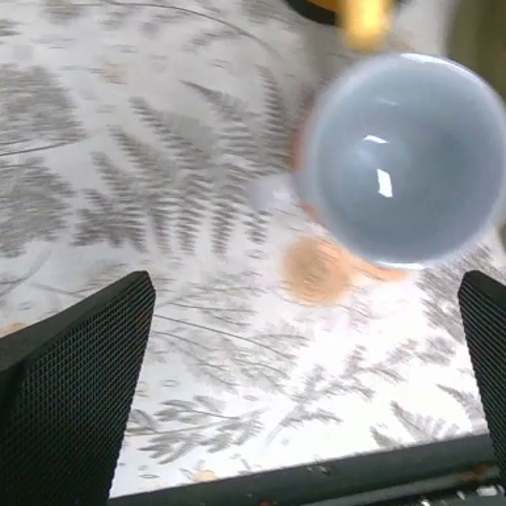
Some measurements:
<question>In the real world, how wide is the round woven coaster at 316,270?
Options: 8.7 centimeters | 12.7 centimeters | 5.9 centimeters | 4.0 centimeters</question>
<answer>4.0 centimeters</answer>
